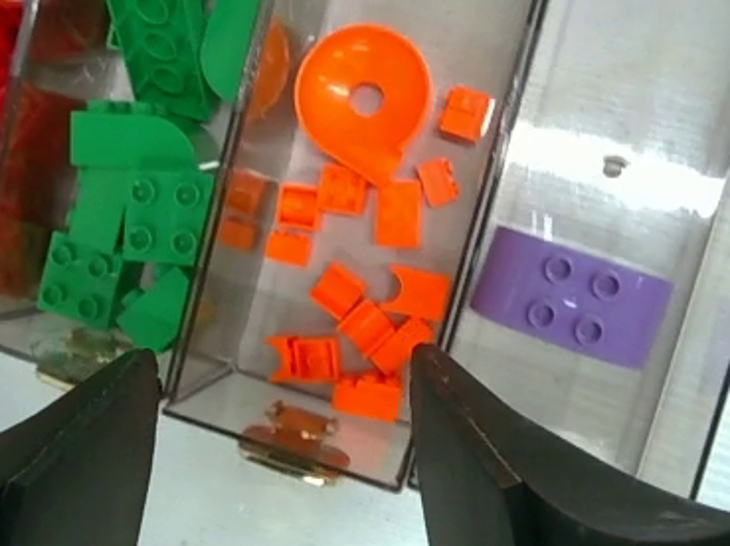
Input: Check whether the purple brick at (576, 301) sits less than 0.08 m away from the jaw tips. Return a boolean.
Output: False
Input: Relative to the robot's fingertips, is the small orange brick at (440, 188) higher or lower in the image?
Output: Higher
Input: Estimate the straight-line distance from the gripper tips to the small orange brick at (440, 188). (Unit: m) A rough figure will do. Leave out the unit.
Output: 0.15
